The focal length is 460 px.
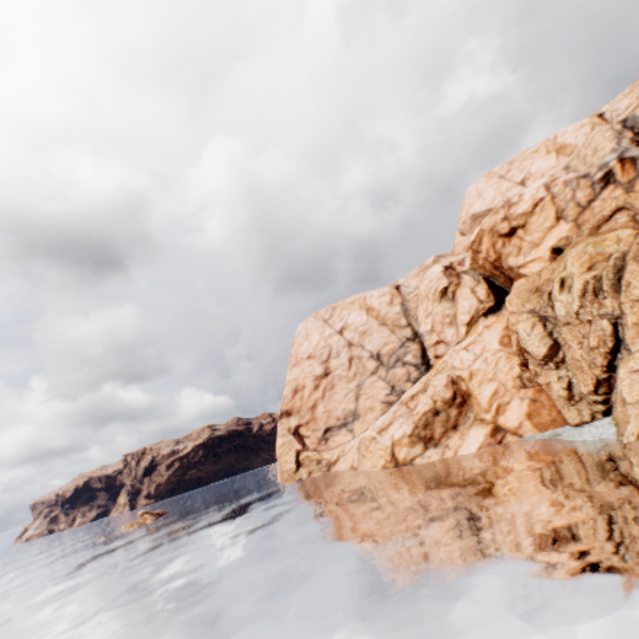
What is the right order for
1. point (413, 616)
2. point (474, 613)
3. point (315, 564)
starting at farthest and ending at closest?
point (315, 564) > point (413, 616) > point (474, 613)

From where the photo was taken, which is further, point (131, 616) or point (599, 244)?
point (599, 244)

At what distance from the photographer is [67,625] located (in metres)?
28.2

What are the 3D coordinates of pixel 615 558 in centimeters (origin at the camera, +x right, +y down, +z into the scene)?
(1036, 850, 1623)

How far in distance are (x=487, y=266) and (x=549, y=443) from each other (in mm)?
28344

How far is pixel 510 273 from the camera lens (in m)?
58.2

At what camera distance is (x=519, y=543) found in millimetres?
19975

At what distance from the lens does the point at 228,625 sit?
20.2 m

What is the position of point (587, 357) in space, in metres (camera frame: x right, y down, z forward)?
(20.47, 3.27, 37.21)

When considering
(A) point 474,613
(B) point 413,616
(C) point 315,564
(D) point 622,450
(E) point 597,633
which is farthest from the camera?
(D) point 622,450

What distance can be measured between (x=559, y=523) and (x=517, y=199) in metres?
46.6

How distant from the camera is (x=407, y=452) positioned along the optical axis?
50.4 metres

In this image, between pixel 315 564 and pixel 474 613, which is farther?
pixel 315 564

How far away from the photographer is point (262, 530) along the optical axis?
39074mm

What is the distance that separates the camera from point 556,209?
56318 mm

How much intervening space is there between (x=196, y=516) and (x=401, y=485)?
121 ft

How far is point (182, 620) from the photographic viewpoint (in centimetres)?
2262

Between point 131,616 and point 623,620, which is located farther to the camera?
point 131,616

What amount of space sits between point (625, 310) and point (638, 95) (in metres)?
51.9

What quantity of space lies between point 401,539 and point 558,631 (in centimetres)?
1308

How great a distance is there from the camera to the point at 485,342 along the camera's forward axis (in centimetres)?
5545

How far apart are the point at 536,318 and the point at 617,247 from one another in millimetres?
8134

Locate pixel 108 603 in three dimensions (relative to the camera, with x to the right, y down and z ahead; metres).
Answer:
(-15.37, 20.68, 30.55)
